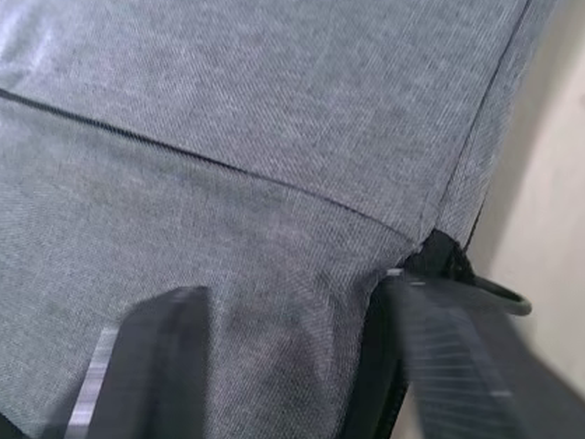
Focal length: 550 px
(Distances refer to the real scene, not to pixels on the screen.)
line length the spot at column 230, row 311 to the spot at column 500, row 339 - 2.6 inches.
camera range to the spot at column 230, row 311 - 4.8 inches.
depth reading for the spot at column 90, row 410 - 2.4 inches.
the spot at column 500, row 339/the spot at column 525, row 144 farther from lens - The spot at column 525, row 144.
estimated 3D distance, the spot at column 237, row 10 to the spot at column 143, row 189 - 2.2 inches.
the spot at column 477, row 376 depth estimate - 2.6 inches.
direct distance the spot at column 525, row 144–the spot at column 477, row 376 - 3.3 inches.
